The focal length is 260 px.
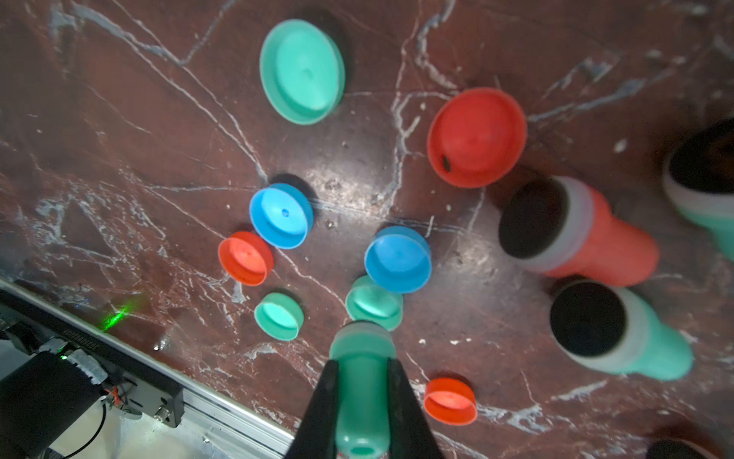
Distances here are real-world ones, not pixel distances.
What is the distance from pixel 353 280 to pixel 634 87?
0.363ft

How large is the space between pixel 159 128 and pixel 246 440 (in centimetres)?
27.0

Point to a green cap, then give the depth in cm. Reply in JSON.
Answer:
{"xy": [373, 305], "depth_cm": 12.2}

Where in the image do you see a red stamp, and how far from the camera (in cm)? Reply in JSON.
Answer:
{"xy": [576, 234], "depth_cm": 6.3}

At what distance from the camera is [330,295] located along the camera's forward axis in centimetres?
13.2

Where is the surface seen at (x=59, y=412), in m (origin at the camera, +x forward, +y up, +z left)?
(0.211, -0.143, 0.248)

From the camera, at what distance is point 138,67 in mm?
102

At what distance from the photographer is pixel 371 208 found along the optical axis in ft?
0.340

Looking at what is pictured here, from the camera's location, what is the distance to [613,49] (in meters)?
0.065

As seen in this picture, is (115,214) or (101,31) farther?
(115,214)

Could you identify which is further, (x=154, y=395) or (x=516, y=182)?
(x=154, y=395)

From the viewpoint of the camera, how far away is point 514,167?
0.084 metres

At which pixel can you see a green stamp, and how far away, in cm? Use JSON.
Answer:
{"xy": [620, 333], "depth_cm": 7.4}

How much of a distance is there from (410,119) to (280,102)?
0.146 feet

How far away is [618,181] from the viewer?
7.7 centimetres

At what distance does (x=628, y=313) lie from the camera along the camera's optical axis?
0.074 meters

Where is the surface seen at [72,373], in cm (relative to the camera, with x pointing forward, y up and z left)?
(22.0, -11.8, 24.8)

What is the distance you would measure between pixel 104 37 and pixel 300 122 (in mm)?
89

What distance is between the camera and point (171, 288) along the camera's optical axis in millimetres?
168

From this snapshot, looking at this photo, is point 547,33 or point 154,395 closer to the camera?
point 547,33
